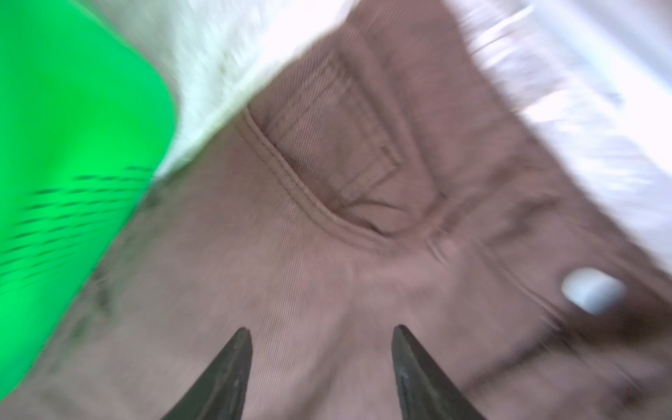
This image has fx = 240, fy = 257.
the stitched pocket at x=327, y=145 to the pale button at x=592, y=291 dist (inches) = 6
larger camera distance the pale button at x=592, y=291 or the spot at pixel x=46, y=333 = spot at pixel x=46, y=333
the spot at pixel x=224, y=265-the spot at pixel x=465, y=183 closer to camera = spot at pixel x=465, y=183
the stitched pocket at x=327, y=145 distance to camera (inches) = 5
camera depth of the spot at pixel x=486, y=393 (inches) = 5
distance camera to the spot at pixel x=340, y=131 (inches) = 5
